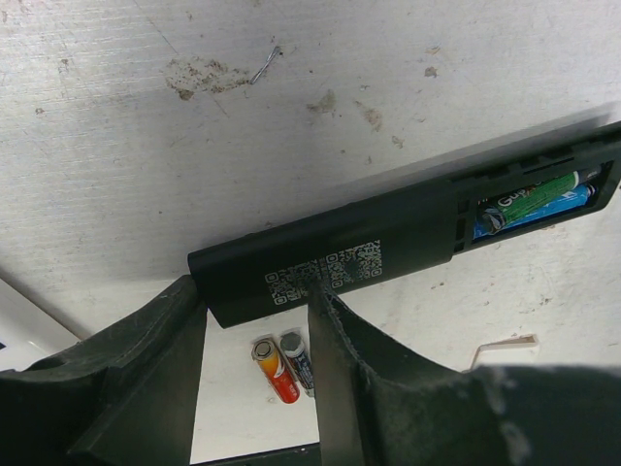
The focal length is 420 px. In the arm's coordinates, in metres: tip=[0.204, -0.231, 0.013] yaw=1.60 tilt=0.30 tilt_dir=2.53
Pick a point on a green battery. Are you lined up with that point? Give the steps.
Green battery: at (515, 204)
Spot straight below the gripper: (255, 285)
Error right in the picture ~ 0.089 m
Error up in the picture ~ 0.027 m
Picture right, in the arm's axes = (cos(yaw), sin(yaw)) = (cos(1.60), sin(1.60)) = (-0.029, 1.000)
Picture up, in the arm's axes = (-sin(yaw), cos(yaw)) = (-1.000, -0.029)
Move = error right * picture right + error up * picture up = 0.089 * (-0.029, 1.000) + 0.027 * (-1.000, -0.029) = (-0.030, 0.088) m
New position = tip + move = (0.204, -0.231) + (-0.030, 0.088) = (0.174, -0.143) m
Length of the move = sqrt((-0.030)**2 + 0.088**2) = 0.093 m
Lined up (within 0.02 m)? 0.093 >= 0.02, so no
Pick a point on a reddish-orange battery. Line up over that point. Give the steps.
Reddish-orange battery: at (264, 351)
Spot straight below the gripper: (255, 285)
Error right in the picture ~ 0.004 m
Error up in the picture ~ -0.047 m
Picture right, in the arm's axes = (cos(yaw), sin(yaw)) = (cos(1.60), sin(1.60)) = (-0.029, 1.000)
Picture up, in the arm's axes = (-sin(yaw), cos(yaw)) = (-1.000, -0.029)
Move = error right * picture right + error up * picture up = 0.004 * (-0.029, 1.000) + (-0.047) * (-1.000, -0.029) = (0.047, 0.005) m
New position = tip + move = (0.204, -0.231) + (0.047, 0.005) = (0.251, -0.226) m
Length of the move = sqrt(0.047**2 + 0.005**2) = 0.047 m
Lined up before moving (within 0.02 m)? 0.047 >= 0.02, so no
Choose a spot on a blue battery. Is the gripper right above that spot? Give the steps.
Blue battery: at (572, 199)
Spot straight below the gripper: (255, 285)
Error right in the picture ~ 0.113 m
Error up in the picture ~ 0.026 m
Picture right, in the arm's axes = (cos(yaw), sin(yaw)) = (cos(1.60), sin(1.60)) = (-0.029, 1.000)
Picture up, in the arm's axes = (-sin(yaw), cos(yaw)) = (-1.000, -0.029)
Move = error right * picture right + error up * picture up = 0.113 * (-0.029, 1.000) + 0.026 * (-1.000, -0.029) = (-0.029, 0.112) m
New position = tip + move = (0.204, -0.231) + (-0.029, 0.112) = (0.175, -0.119) m
Length of the move = sqrt((-0.029)**2 + 0.112**2) = 0.116 m
Lined up (within 0.02 m)? 0.116 >= 0.02, so no
